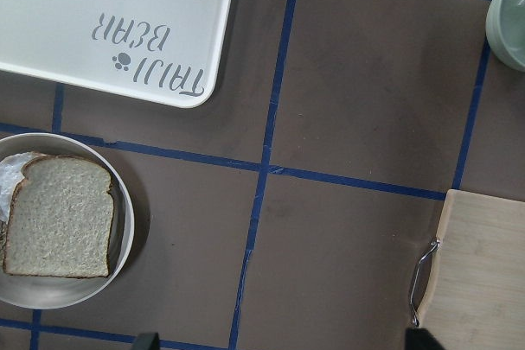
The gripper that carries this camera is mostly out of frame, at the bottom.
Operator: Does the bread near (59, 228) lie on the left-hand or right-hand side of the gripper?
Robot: left
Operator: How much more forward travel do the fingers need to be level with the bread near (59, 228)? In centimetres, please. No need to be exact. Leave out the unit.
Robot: 29
